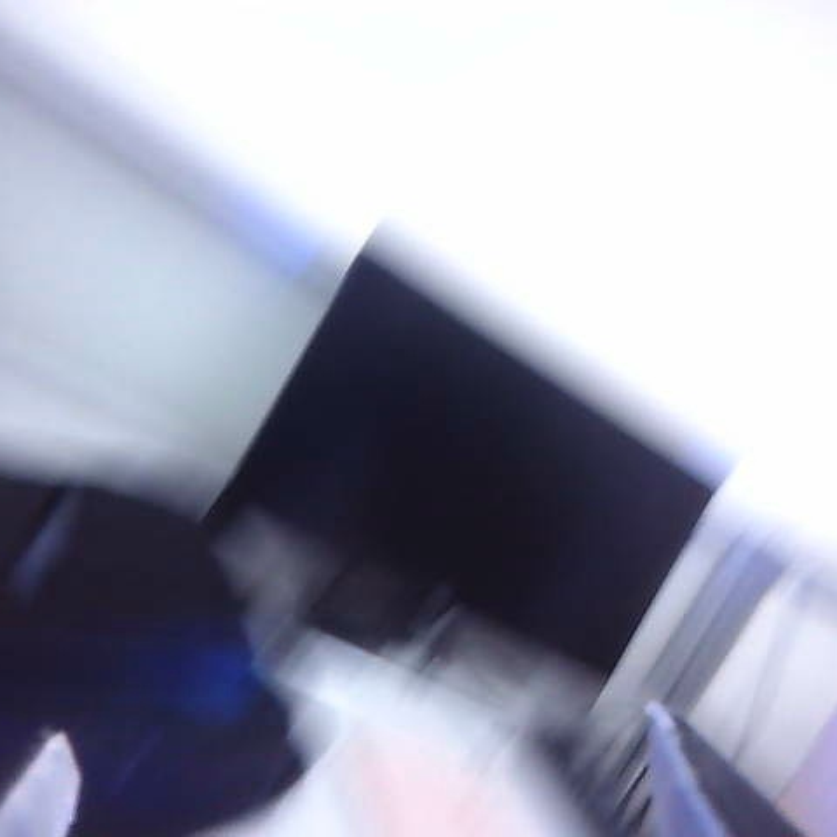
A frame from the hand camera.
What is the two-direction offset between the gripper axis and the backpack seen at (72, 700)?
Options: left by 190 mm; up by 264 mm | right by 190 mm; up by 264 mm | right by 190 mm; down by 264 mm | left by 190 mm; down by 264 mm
left by 190 mm; down by 264 mm
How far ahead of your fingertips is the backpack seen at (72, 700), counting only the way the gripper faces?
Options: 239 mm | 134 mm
239 mm
